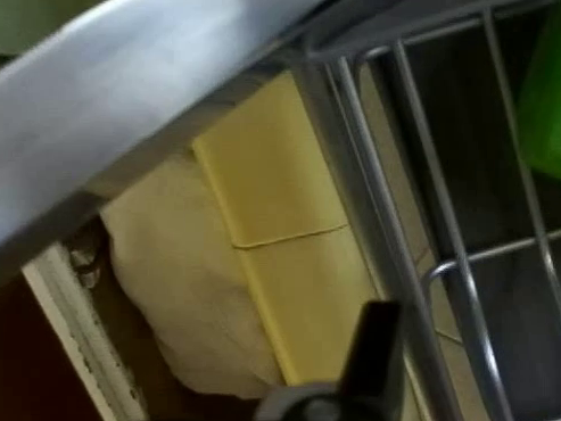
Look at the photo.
Question: please estimate depth for the spot at [203, 249]
Use cm. Roughly is fine. Reply in plain English.
Answer: That's 53 cm.

Question: the depth at the spot at [256, 26]? Use cm. Roughly is fine. Reply in plain English.
Answer: Around 16 cm.

Question: So which is further, the spot at [401, 273] or the spot at [476, 211]? Reply in plain English.
Answer: Probably the spot at [476, 211].

Question: camera to the spot at [255, 126] distance pls
Use cm. Roughly is fine. Reply in plain English.
Answer: The depth is 34 cm.

Question: What's nearer the camera in this picture, the spot at [509, 221] or the spot at [300, 281]? Reply in plain English.
Answer: Closer: the spot at [509, 221]

Question: how far between the spot at [256, 26] and the spot at [509, 221]
Use cm. Roughly is fine. Reply in plain English.
Answer: Estimated: 18 cm.

Question: Estimate the true distance between the spot at [476, 211] and the spot at [401, 273]. Use cm. Roughly is fine. Reply in plain English.
Answer: About 8 cm, straight-line.

